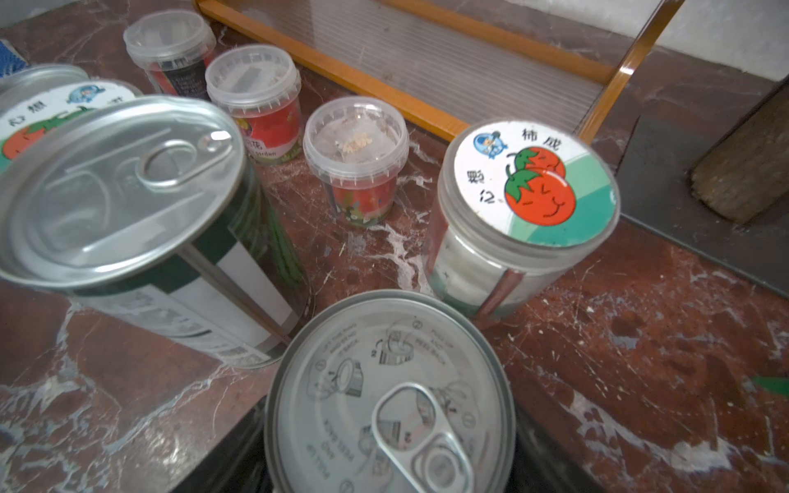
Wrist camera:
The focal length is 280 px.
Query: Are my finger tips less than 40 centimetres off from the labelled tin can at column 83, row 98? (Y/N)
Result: Y
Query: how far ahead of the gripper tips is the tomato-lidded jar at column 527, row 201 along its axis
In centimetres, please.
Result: Around 6.2 centimetres to go.
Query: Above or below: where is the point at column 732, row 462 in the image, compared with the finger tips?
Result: In the image, the point at column 732, row 462 is below the finger tips.
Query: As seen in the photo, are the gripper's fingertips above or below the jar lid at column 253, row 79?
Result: The gripper's fingertips appear below the jar lid at column 253, row 79 in the photo.
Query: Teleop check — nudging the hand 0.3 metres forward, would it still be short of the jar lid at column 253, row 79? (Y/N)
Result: N
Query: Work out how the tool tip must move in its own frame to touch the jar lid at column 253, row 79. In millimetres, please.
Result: In the gripper's frame, the offset from the fingertips to the jar lid at column 253, row 79 is 106 millimetres left, 101 millimetres up and 187 millimetres forward.
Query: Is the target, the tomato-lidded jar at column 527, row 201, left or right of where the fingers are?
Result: It's right for the tomato-lidded jar at column 527, row 201.
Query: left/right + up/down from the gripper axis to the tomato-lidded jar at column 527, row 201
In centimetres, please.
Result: The gripper should go 6.5 centimetres right and 4.9 centimetres up.
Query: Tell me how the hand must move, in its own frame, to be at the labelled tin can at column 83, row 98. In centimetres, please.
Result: The TCP reaches the labelled tin can at column 83, row 98 after a tool-frame translation of 17.9 centimetres left, 8.9 centimetres up and 11.8 centimetres forward.
